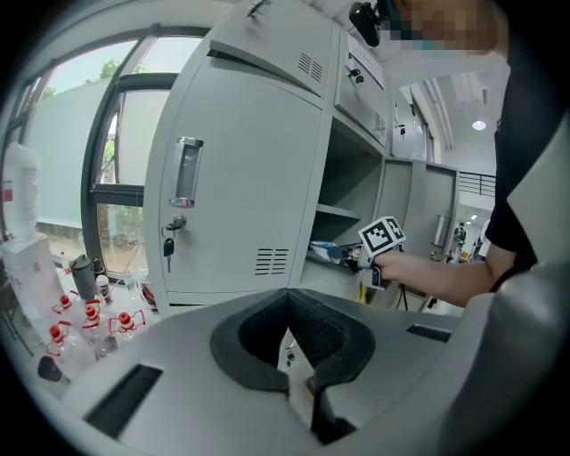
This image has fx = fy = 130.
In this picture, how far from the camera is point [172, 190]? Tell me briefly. Looking through the camera, point [172, 190] is about 169 mm away.
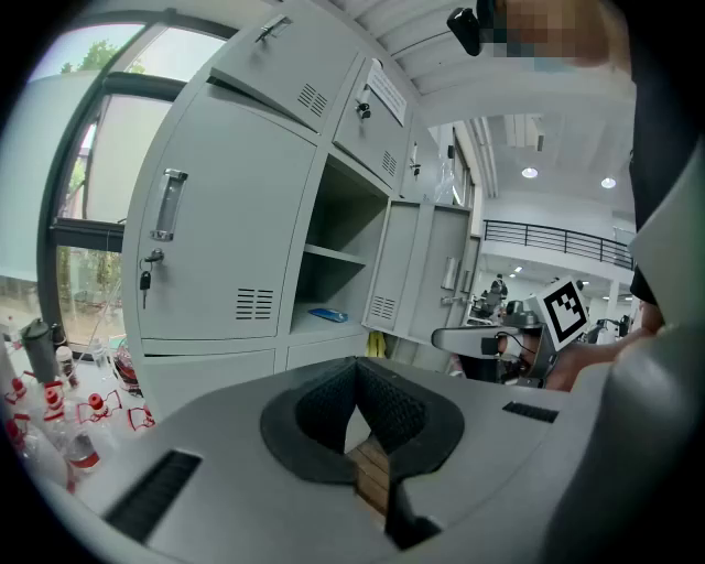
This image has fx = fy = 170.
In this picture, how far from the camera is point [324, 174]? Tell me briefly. Looking through the camera, point [324, 174] is about 447 mm away.
